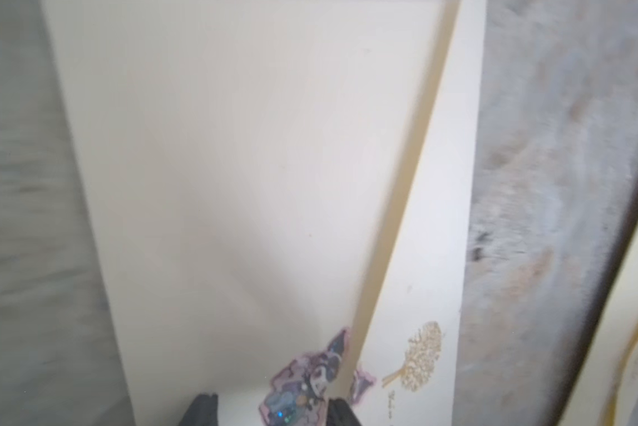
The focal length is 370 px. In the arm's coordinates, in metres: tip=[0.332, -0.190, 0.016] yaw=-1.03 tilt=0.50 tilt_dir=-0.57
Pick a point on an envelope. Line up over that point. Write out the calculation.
Envelope: pixel (244, 162)
Spot straight below the gripper: (251, 391)
Gap right in the picture ≈ -0.001 m
Gap up in the picture ≈ 0.059 m
Picture right, in the arm's axes = (cos(yaw), sin(yaw)) = (cos(-1.03), sin(-1.03)) = (0.515, -0.857)
Picture up, in the arm's axes = (-sin(yaw), cos(yaw)) = (0.857, 0.515)
Move = gap right · picture right + gap up · picture up = -0.001 · (0.515, -0.857) + 0.059 · (0.857, 0.515) = (0.050, 0.031) m
Goal = tip + move = (0.332, -0.190) + (0.050, 0.031) = (0.382, -0.159) m
Distance to move = √(0.050² + 0.031²) = 0.059 m
Lined up before the move (within 0.02 m)? 0.059 ≥ 0.02, so no
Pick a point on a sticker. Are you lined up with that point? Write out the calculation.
Sticker: pixel (302, 393)
Spot straight below the gripper: (251, 391)
Gap right in the picture ≈ 0.016 m
Gap up in the picture ≈ -0.006 m
Picture right, in the arm's axes = (cos(yaw), sin(yaw)) = (cos(-1.03), sin(-1.03)) = (0.515, -0.857)
Picture up, in the arm's axes = (-sin(yaw), cos(yaw)) = (0.857, 0.515)
Move = gap right · picture right + gap up · picture up = 0.016 · (0.515, -0.857) + (-0.006) · (0.857, 0.515) = (0.003, -0.017) m
Goal = tip + move = (0.332, -0.190) + (0.003, -0.017) = (0.335, -0.207) m
Distance to move = √(0.003² + (-0.017)²) = 0.017 m
Lined up (within 0.02 m)? 0.017 < 0.02, so yes
